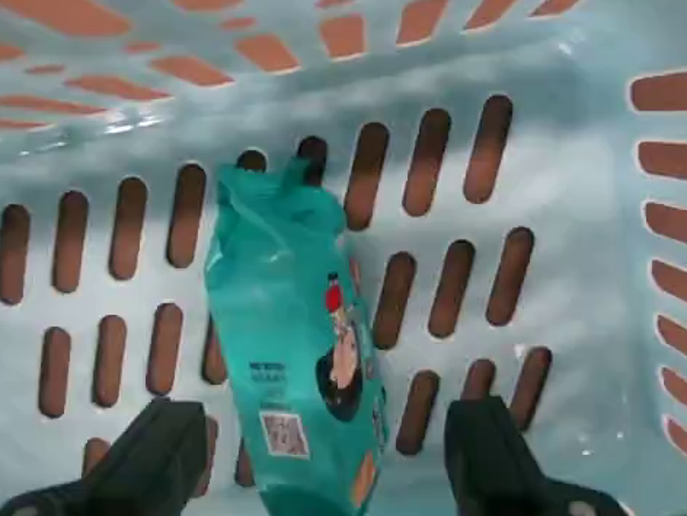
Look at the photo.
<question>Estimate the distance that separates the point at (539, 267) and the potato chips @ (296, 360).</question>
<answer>10 cm</answer>
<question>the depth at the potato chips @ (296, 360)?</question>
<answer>16 cm</answer>
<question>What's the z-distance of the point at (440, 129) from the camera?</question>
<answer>19 cm</answer>
